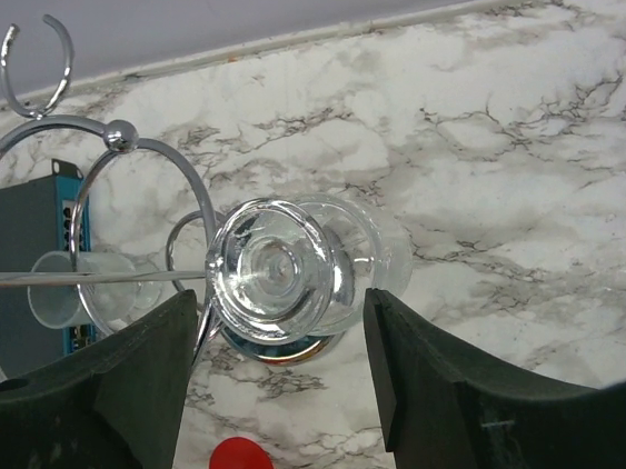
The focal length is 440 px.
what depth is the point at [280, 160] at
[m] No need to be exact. approximately 0.43 metres
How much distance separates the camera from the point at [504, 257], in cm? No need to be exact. approximately 36 centimetres
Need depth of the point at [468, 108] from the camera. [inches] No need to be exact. approximately 15 inches
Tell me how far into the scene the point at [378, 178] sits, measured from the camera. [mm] approximately 396 millimetres
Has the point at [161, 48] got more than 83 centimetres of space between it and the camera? no
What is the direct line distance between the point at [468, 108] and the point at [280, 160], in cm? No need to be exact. approximately 18 centimetres
